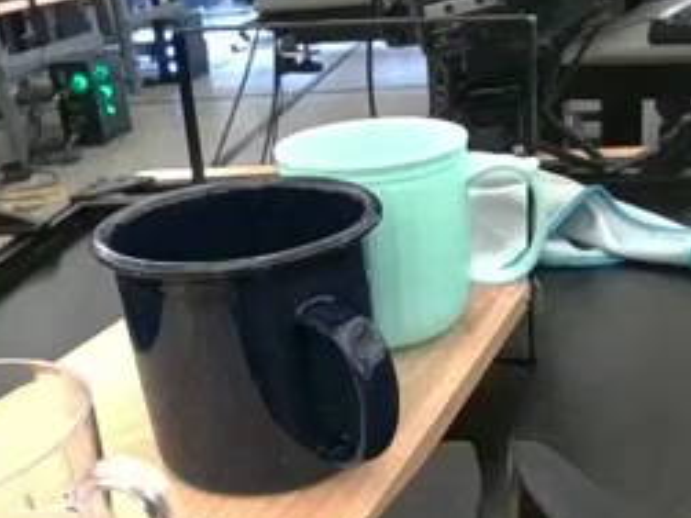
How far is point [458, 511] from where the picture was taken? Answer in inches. 3.2 in, roughly.
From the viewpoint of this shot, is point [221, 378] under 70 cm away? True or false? True
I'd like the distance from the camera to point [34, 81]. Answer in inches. 181.3 in from the camera.
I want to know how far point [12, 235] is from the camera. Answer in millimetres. I'd estimate 793 mm.
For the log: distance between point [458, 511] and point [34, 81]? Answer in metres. They're about 4.859 m apart.
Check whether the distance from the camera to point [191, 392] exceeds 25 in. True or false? False
